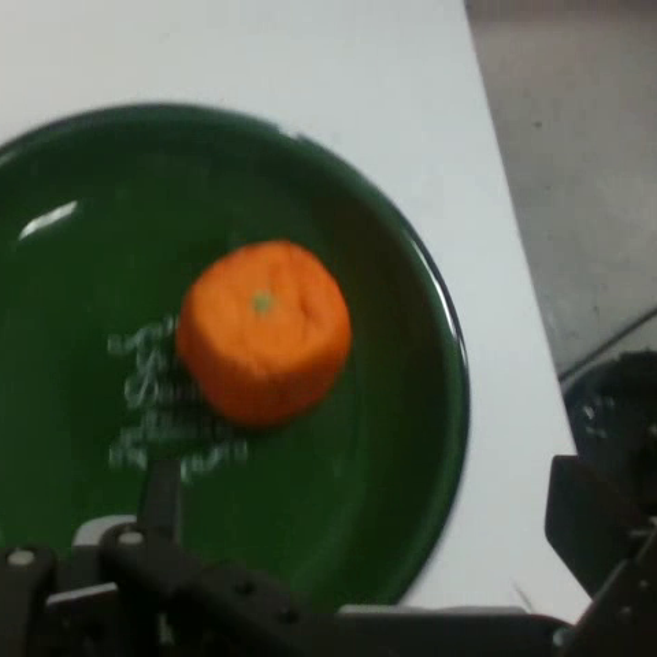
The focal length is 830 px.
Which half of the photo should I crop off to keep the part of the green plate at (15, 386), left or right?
right
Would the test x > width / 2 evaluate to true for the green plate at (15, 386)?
no
